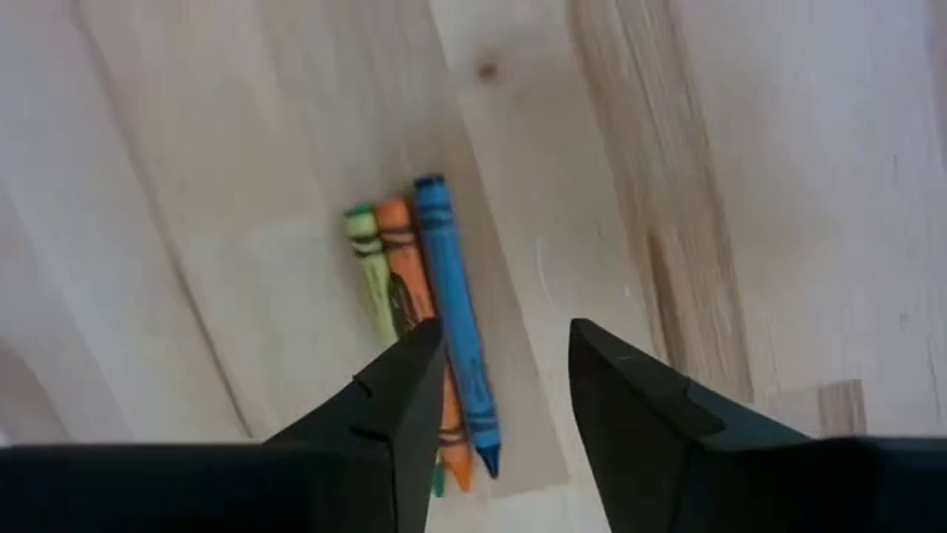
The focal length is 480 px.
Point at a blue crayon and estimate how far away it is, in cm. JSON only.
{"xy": [432, 194], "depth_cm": 12.4}
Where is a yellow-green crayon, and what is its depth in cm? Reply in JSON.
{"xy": [360, 216], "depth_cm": 12.5}
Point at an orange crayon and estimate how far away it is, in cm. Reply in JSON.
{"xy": [412, 302], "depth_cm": 13.0}
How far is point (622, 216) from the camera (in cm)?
12.8
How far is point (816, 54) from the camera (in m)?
0.114
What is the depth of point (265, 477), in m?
0.033
